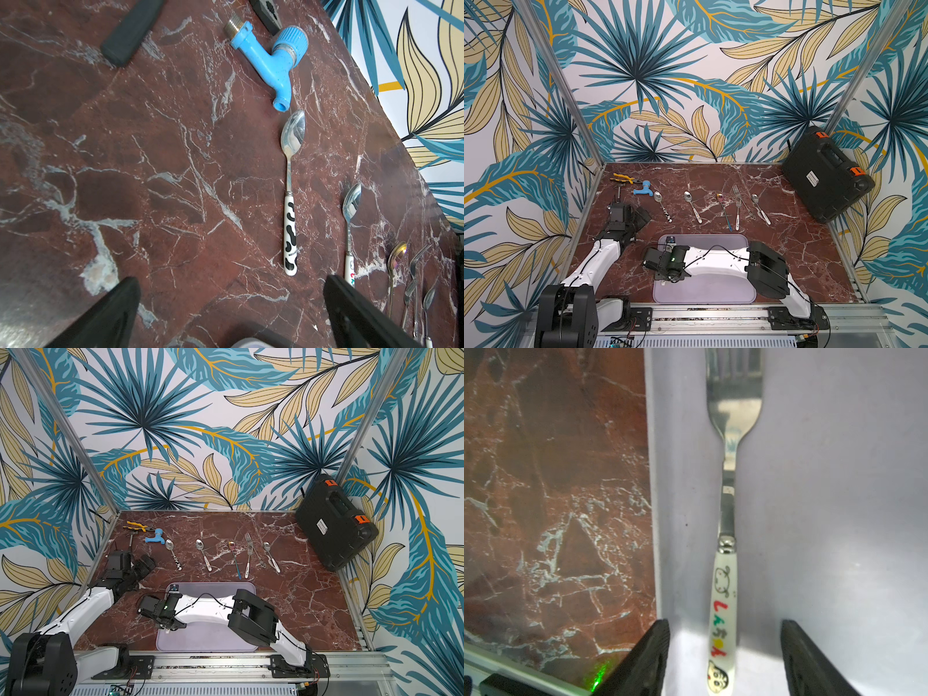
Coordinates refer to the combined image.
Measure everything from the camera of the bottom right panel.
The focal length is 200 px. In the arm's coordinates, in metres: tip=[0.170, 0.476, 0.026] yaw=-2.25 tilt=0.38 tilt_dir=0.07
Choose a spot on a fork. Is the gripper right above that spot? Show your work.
Fork: at (726, 511)
Where the gripper would land: (724, 630)
Error right in the picture ≈ -0.001 m
Error up in the picture ≈ 0.054 m
Picture right, in the arm's axes = (cos(yaw), sin(yaw)) = (cos(-2.25), sin(-2.25)) = (-0.628, -0.778)
Picture up, in the arm's axes = (-sin(yaw), cos(yaw)) = (0.778, -0.628)
Move = error right · picture right + error up · picture up = -0.001 · (-0.628, -0.778) + 0.054 · (0.778, -0.628) = (0.043, -0.033) m
New position = tip + move = (0.170, 0.476) + (0.043, -0.033) = (0.213, 0.443) m
Length of the move = √(0.043² + (-0.033)²) = 0.054 m
Lined up (within 0.02 m)? 0.054 ≥ 0.02, so no
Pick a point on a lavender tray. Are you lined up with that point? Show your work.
Lavender tray: at (872, 499)
Where the gripper would land: (724, 630)
Error right in the picture ≈ 0.058 m
Error up in the picture ≈ 0.061 m
Picture right, in the arm's axes = (cos(yaw), sin(yaw)) = (cos(-2.25), sin(-2.25)) = (-0.628, -0.778)
Picture up, in the arm's axes = (-sin(yaw), cos(yaw)) = (0.778, -0.628)
Move = error right · picture right + error up · picture up = 0.058 · (-0.628, -0.778) + 0.061 · (0.778, -0.628) = (0.011, -0.083) m
New position = tip + move = (0.170, 0.476) + (0.011, -0.083) = (0.181, 0.393) m
Length of the move = √(0.011² + (-0.083)²) = 0.084 m
Lined up (within 0.02 m)? 0.084 ≥ 0.02, so no
